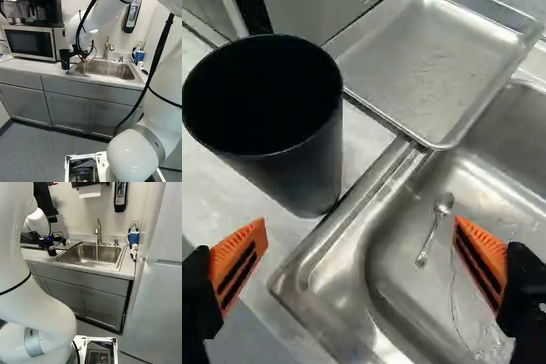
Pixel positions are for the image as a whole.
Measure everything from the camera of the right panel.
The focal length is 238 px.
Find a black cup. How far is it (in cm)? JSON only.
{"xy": [294, 161], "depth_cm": 12.7}
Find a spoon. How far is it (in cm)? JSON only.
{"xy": [430, 234], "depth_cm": 47.0}
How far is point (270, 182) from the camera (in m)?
0.150
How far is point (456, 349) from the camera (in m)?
0.392
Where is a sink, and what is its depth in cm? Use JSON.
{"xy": [329, 250], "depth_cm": 26.0}
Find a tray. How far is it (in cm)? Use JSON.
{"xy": [428, 60], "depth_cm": 36.9}
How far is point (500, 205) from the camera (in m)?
0.487
